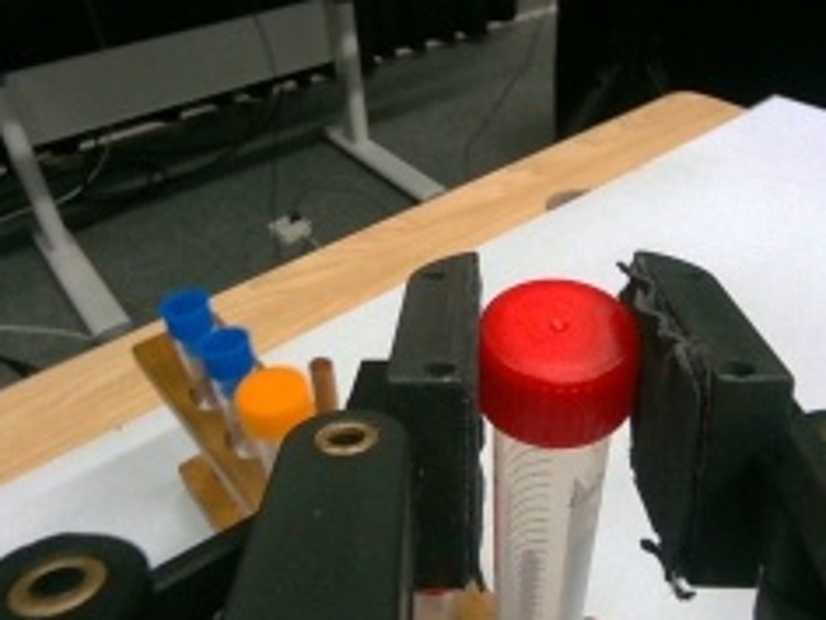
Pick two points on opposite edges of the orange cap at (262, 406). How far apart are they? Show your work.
True size ~ 2.0 cm
Endpoints: (239, 418), (305, 385)
Size in pixels = sqrt((305 - 239)**2 + (418 - 385)**2) = 74 px
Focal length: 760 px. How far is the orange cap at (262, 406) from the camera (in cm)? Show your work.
Distance from the camera = focal length * true size / size in pixels = 760 * 2.0 / 74 = 20.5 cm
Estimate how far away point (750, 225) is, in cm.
51.7
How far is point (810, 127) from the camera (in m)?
0.64
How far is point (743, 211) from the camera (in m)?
0.53
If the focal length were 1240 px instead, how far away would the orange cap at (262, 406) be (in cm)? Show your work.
Distance from the camera = focal length * true size / size in pixels = 1240 * 2.0 / 74 = 33.5 cm
